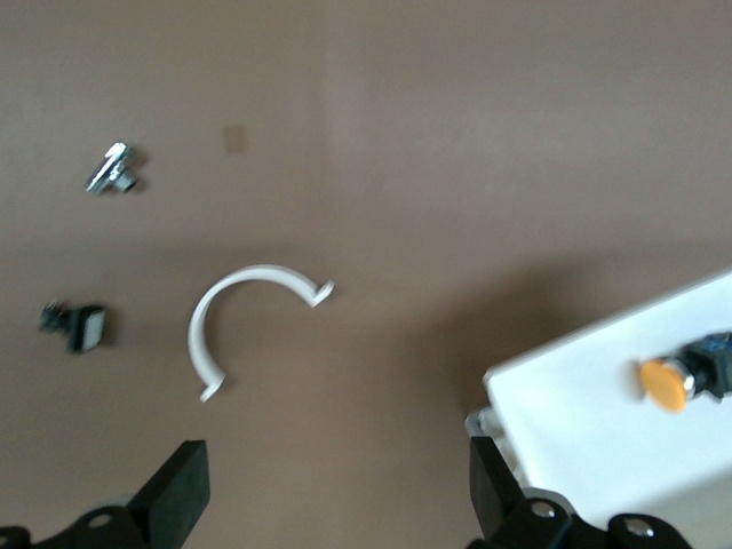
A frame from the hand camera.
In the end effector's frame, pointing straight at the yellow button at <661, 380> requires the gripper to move down.
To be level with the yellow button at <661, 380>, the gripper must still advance 7 in.
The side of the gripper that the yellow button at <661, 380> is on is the right.
